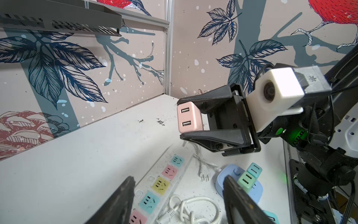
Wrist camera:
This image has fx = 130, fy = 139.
- alignment offset from the gripper's centerline to the pink plug near [189, 117]: right by 1.7 cm; up by 0.3 cm
- the pink plug near [189, 117] along-axis offset from the fingertips: 8.3 cm
